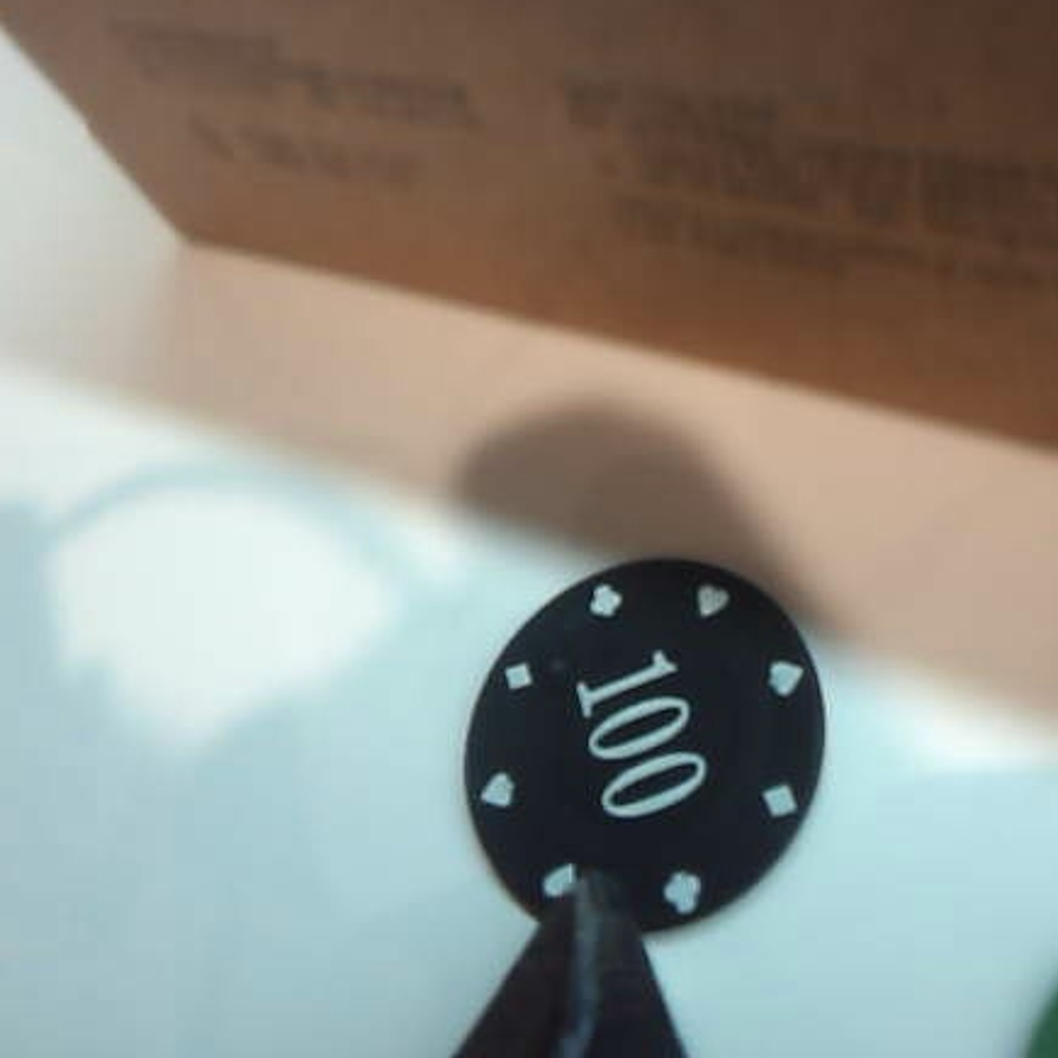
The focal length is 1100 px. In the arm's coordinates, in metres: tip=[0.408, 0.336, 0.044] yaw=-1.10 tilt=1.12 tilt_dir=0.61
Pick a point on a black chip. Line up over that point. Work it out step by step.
Black chip: at (645, 743)
Where the gripper would land: (630, 923)
Gap right in the image ≈ 0.001 m
Gap up in the image ≈ 0.017 m
Image right, in the arm's axes = (cos(yaw), sin(yaw)) = (cos(-1.10), sin(-1.10)) = (0.454, -0.891)
Image up, in the arm's axes = (-sin(yaw), cos(yaw)) = (0.891, 0.454)
Move = gap right · image right + gap up · image up = 0.001 · (0.454, -0.891) + 0.017 · (0.891, 0.454) = (0.016, 0.007) m
Target = tip + move = (0.408, 0.336) + (0.016, 0.007) = (0.424, 0.343) m
Distance to move = √(0.016² + 0.007²) = 0.017 m
Lined up before the move (within 0.02 m)? 0.017 < 0.02, so yes
